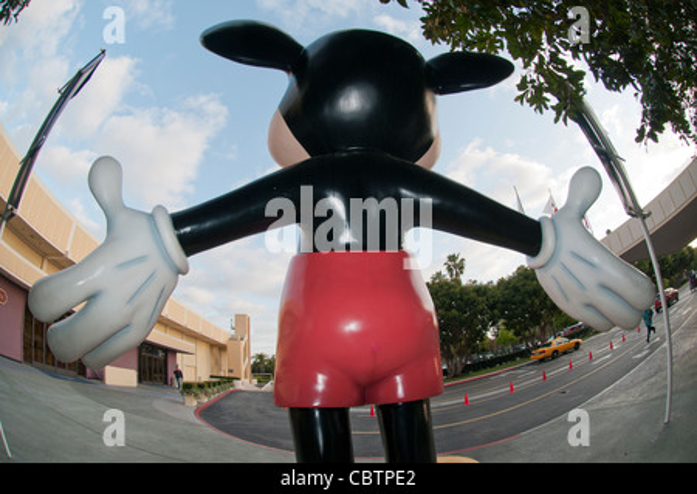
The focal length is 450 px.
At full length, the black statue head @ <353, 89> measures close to 4.6 feet.
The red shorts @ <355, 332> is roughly 2.1 feet across.
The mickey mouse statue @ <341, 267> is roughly 8.0 feet across.
